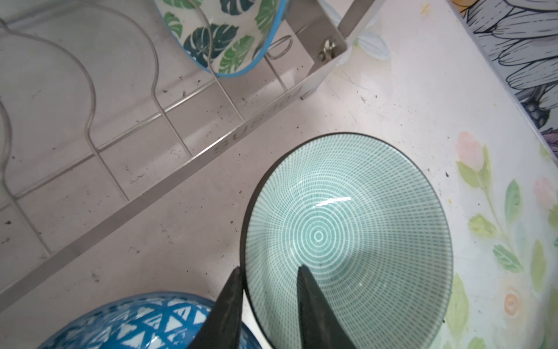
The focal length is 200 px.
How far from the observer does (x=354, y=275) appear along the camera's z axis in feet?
0.437

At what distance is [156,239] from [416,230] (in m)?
0.171

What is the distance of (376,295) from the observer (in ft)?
0.401

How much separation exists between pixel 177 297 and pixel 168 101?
13.1 centimetres

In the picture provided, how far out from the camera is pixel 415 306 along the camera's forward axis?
0.108 meters

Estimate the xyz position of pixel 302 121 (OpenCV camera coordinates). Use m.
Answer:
(0.028, -0.041, 0.183)

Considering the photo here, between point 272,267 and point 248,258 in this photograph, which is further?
point 272,267

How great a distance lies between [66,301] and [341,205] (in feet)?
0.614

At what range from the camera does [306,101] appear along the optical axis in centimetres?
18.7

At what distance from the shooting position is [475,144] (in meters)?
0.236

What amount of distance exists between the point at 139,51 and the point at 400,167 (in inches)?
8.02

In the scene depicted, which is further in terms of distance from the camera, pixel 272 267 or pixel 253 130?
pixel 253 130

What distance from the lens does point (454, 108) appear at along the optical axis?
237mm

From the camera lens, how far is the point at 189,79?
0.533 ft

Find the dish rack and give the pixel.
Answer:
(168, 181)

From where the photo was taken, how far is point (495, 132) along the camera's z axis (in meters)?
0.248

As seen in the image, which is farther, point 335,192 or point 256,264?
point 335,192

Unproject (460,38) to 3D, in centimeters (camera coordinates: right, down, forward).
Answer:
(25.0, -16.0, 25.8)
